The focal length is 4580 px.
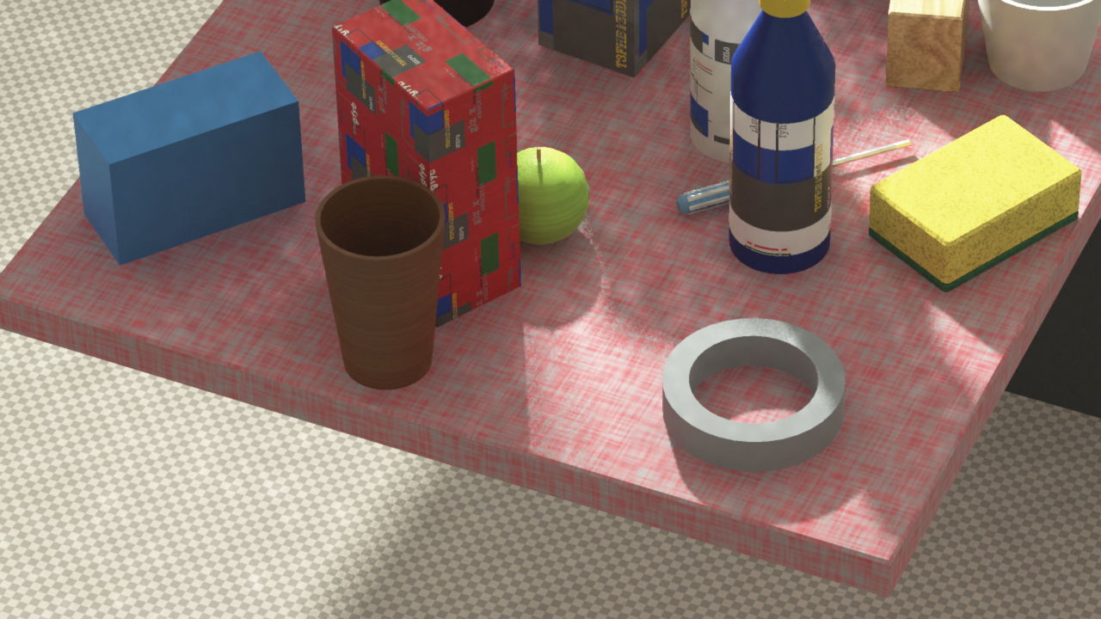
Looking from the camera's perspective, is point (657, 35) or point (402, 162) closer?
point (402, 162)

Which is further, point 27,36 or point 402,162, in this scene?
point 27,36

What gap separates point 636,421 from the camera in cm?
269.3

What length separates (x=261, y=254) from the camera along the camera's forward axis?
2812 millimetres

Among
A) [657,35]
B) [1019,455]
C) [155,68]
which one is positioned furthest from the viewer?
[155,68]

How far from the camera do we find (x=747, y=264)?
2.79 m

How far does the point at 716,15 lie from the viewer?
2.80 metres

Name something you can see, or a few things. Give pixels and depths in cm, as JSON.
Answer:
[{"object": "sponge", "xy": [974, 203], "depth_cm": 277.5}, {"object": "block", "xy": [190, 157], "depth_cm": 278.0}]

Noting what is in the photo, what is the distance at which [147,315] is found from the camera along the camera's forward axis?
2.77m

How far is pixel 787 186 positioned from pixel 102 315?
1.381 feet

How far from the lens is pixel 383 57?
8.799 ft

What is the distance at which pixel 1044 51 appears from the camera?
113.61 inches

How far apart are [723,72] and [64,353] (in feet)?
4.32

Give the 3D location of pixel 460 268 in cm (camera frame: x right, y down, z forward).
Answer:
(-5.4, -2.4, 274.0)

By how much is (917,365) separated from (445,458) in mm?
286

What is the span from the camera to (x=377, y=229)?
270.9 centimetres

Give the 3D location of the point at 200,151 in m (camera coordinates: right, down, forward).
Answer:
(-0.212, -0.096, 2.781)

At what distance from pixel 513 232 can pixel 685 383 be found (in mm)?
152
